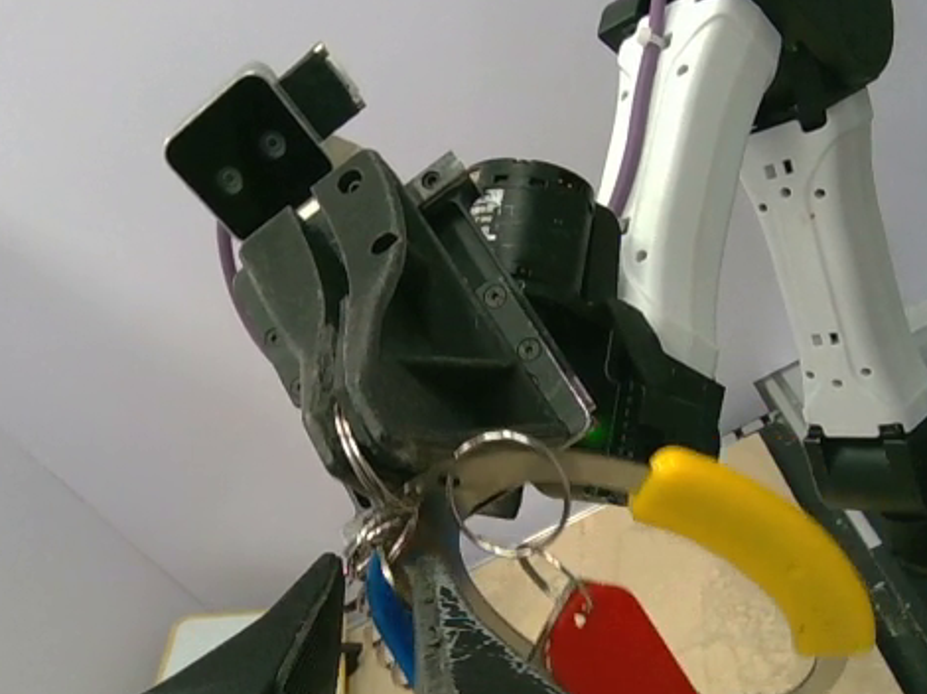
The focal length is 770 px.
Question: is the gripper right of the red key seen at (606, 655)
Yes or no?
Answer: no

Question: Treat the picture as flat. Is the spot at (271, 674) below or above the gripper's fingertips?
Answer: below

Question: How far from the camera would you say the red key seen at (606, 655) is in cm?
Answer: approx. 15.0 centimetres

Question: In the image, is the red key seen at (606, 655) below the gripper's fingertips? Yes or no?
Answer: yes

